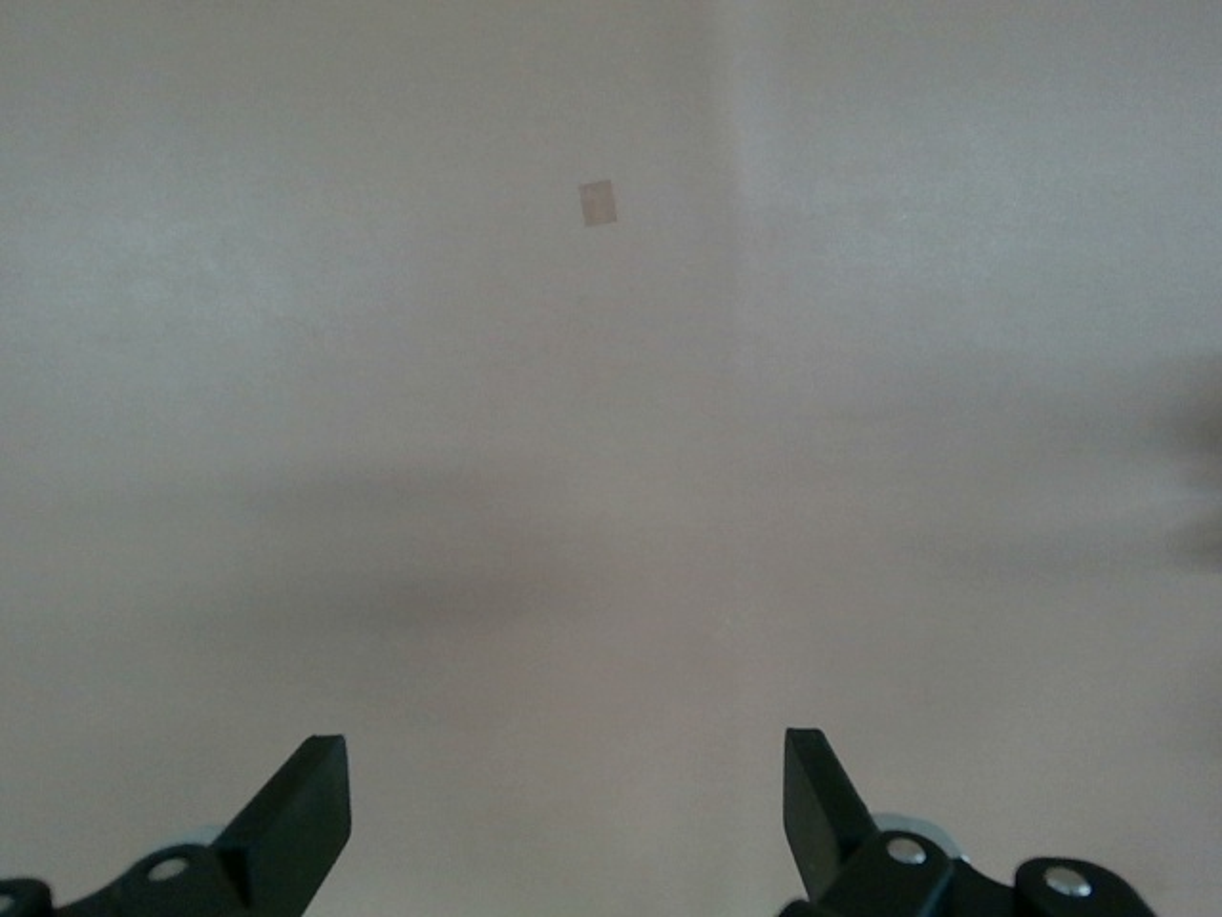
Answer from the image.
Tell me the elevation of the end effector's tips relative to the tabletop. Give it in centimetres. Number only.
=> 40.0
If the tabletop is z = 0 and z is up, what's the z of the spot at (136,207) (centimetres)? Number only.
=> 0.0
